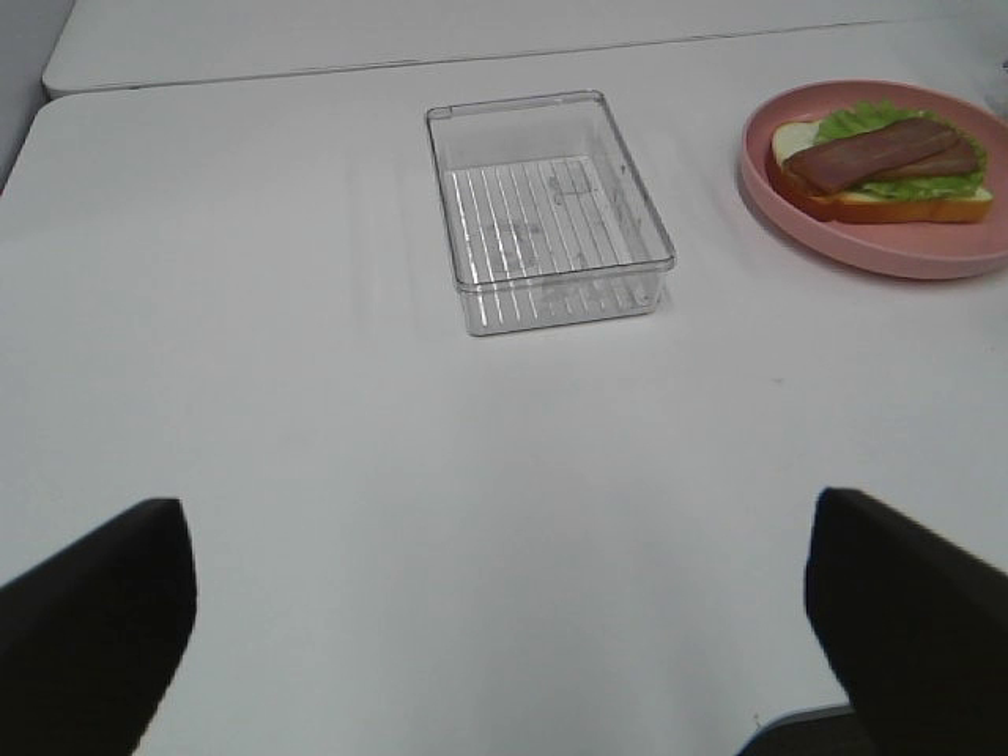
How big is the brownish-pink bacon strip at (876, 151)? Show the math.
Real span ≈ 11.7 cm
Edges: (800, 177), (951, 127)
Apparent span = √((951 - 800)² + (177 - 127)²) = 159 px
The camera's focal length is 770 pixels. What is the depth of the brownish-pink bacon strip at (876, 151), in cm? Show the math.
Depth = focal length · real span / apparent span = 770 · 11.7 / 159 = 56.7 cm
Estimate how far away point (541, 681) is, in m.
0.35
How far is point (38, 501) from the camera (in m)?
0.41
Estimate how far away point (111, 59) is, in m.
0.71
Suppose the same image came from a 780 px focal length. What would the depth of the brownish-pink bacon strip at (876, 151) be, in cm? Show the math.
Depth = focal length · real span / apparent span = 780 · 11.7 / 159 = 57.4 cm
